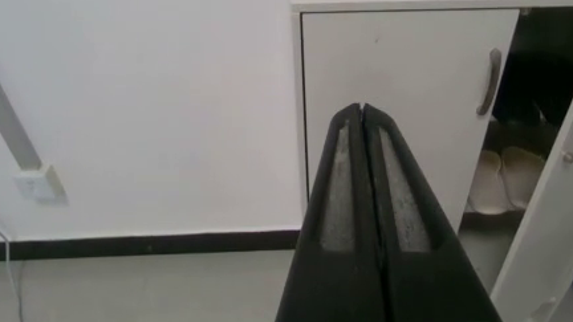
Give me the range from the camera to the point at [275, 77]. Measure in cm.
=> About 75 cm
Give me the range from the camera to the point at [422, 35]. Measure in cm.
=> About 43 cm
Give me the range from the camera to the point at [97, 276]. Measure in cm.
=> About 103 cm
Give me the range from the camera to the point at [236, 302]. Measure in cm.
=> About 96 cm
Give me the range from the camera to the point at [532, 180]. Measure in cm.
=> About 72 cm
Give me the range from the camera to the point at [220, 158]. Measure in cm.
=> About 88 cm
